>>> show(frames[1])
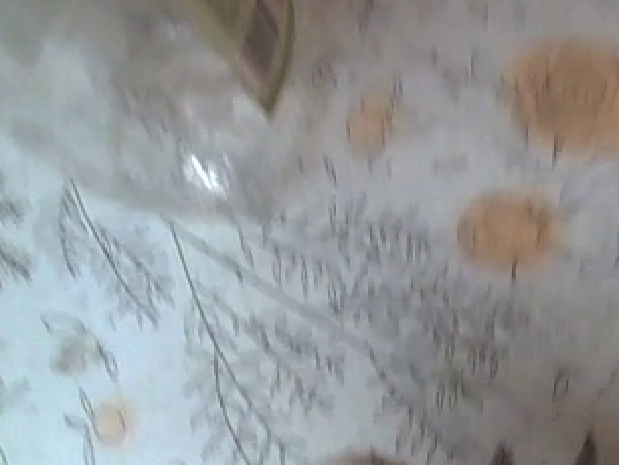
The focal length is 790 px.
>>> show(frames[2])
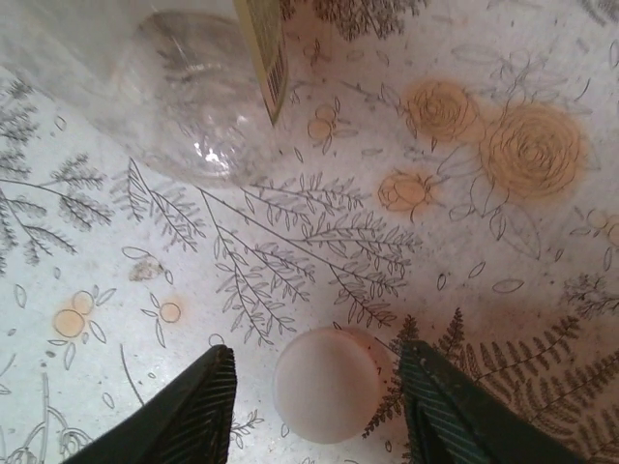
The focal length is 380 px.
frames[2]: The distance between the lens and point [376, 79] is 0.163 m.
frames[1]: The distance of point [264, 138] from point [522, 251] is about 0.073 m.
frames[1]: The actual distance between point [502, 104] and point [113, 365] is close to 0.117 m.
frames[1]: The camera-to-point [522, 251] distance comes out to 0.183 m.
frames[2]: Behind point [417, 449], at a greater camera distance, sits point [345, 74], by 0.078 m.
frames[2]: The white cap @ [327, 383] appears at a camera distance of 0.143 m.
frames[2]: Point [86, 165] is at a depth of 0.162 m.
